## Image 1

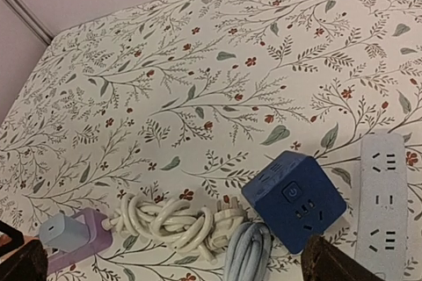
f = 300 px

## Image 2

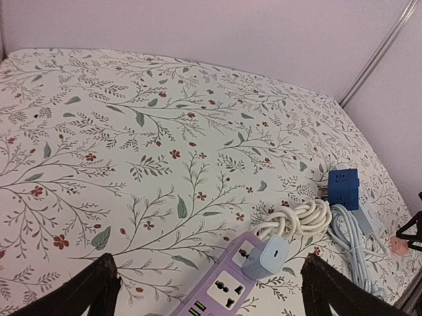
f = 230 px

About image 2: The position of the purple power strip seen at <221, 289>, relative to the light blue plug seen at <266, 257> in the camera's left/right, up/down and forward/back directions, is 4.4 cm left, 4.0 cm down and 0.3 cm forward.
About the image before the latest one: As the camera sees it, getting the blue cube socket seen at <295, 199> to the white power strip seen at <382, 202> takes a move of 8.5 cm right, 1.2 cm down and 0.2 cm back.
